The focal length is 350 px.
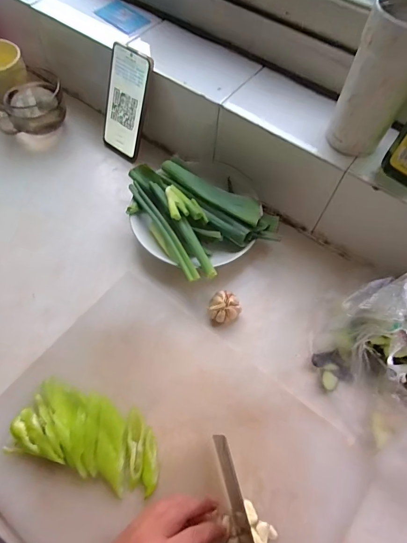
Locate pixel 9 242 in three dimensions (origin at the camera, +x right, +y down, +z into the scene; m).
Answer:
(-0.296, -0.044, 0.539)

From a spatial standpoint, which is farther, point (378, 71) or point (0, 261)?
point (0, 261)

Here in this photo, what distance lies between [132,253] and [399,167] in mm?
379

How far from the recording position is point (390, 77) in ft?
1.24

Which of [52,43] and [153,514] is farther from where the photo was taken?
[52,43]

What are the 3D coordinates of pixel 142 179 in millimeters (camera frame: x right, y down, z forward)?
(-94, -143, 550)

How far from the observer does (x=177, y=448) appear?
41.1cm

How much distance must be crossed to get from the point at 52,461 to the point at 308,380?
318mm

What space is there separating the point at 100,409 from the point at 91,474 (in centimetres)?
6.7

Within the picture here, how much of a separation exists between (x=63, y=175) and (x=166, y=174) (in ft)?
0.63

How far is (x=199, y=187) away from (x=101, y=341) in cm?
26.7

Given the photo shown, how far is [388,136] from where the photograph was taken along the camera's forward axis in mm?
454

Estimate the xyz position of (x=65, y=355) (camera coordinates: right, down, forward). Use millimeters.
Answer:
(-181, 110, 462)

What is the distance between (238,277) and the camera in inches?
21.51

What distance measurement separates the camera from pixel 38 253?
1.747 ft

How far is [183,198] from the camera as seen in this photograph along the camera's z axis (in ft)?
1.73

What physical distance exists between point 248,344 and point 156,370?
0.13m

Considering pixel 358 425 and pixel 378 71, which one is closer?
pixel 378 71

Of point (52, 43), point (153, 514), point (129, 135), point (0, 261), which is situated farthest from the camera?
point (52, 43)

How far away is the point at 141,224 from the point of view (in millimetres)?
536

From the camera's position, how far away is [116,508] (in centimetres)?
38.0

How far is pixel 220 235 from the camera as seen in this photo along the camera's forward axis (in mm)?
528

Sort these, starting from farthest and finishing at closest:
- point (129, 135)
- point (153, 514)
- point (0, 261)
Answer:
point (129, 135)
point (0, 261)
point (153, 514)
